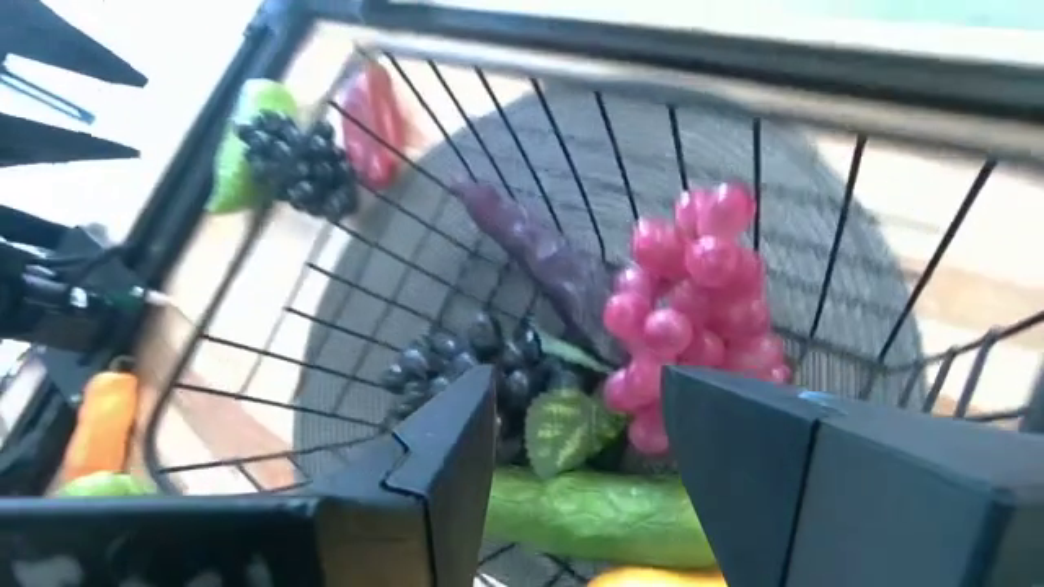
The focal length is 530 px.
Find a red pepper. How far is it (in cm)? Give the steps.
Pixel: (367, 100)
Edge pixels: (342, 129), (406, 122)
Apparent span = √((406 − 342)² + (129 − 122)²) = 64 px
Real span ≈ 4.9 cm
Depth = focal length × real span / apparent span = 530 × 4.9 / 64 = 40.6 cm
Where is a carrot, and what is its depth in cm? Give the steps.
Pixel: (95, 450)
Edge pixels: (77, 415), (131, 427)
Apparent span = √((131 − 77)² + (427 − 415)²) = 55 px
Real span ≈ 4.4 cm
Depth = focal length × real span / apparent span = 530 × 4.4 / 55 = 42.4 cm
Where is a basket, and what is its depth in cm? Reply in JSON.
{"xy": [584, 131], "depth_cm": 33.8}
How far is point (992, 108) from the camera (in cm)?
23.8
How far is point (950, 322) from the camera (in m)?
0.227
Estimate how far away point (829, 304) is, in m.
0.250
